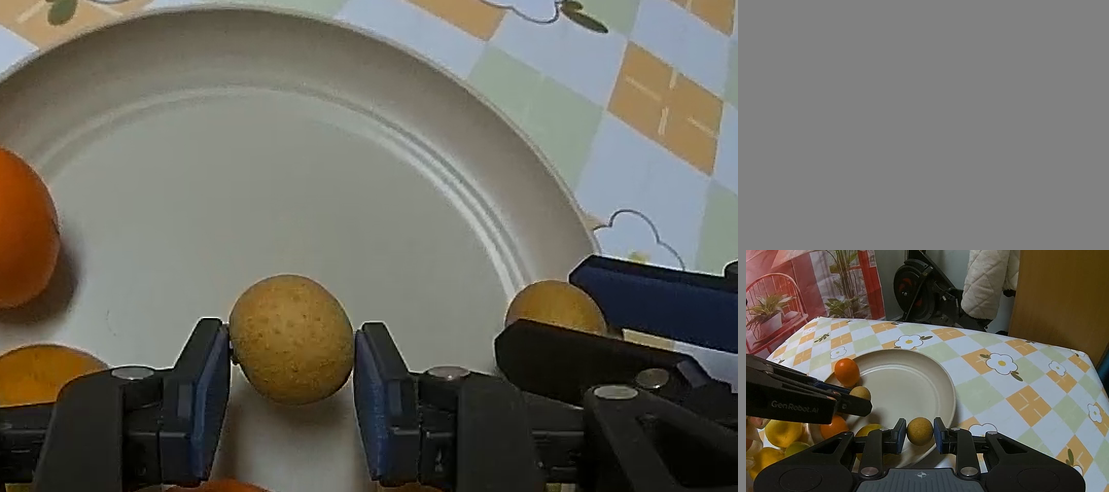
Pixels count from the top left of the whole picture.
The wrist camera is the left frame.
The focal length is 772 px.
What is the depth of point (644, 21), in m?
0.34
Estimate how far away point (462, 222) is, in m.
0.23
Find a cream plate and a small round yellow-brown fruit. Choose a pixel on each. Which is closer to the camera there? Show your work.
Cream plate: at (281, 77), depth ~ 24.4 cm
Small round yellow-brown fruit: at (288, 335), depth ~ 15.0 cm
Compare the depths: 15.0 < 24.4
Closer: small round yellow-brown fruit
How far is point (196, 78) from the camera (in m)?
0.24
